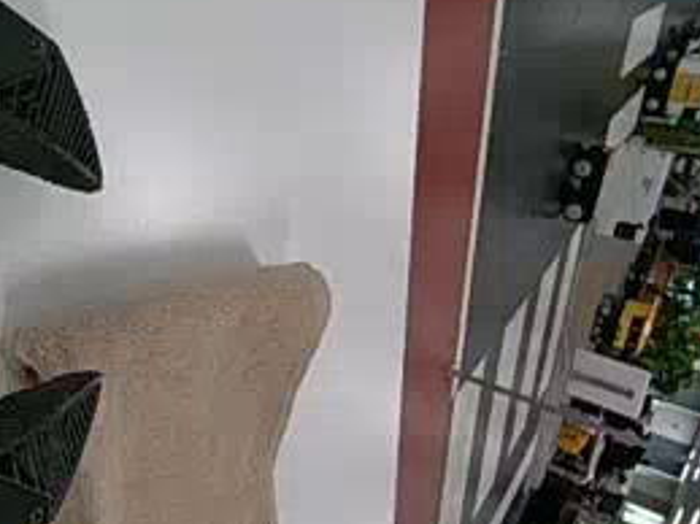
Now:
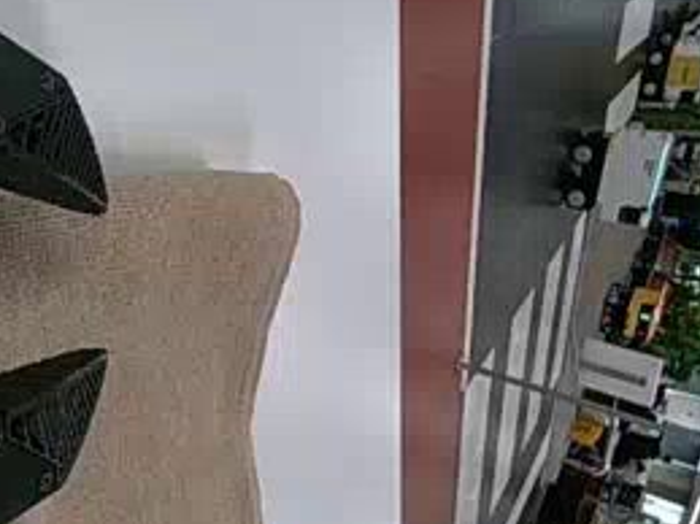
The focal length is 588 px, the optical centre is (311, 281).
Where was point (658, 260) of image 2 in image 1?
[651, 273]
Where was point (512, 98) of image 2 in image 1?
[516, 112]
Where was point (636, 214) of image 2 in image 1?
[631, 230]
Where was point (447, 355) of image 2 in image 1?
[441, 359]
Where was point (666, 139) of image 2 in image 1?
[665, 157]
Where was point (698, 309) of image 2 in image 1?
[688, 324]
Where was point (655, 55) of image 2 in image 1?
[659, 71]
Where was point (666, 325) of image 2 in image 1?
[656, 338]
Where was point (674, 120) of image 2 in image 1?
[674, 136]
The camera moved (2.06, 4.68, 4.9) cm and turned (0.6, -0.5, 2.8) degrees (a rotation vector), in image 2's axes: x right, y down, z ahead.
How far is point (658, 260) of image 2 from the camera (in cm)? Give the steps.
In image 1: (651, 273)
Lens distortion: small
Corrected for the turn = (651, 273) rotated by (-0.6, 0.5, -2.8) degrees = (657, 262)
Disparity in y = 262 - 260 = 2 px, too small to triangulate
Depth ≈ 1221.8 cm
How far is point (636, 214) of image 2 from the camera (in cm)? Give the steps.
In image 1: (631, 230)
Lens distortion: small
Corrected for the turn = (631, 230) rotated by (-0.6, 0.5, -2.8) degrees = (635, 220)
Disparity in y = 220 - 214 = 6 px, too small to triangulate
Depth ≈ 467.0 cm
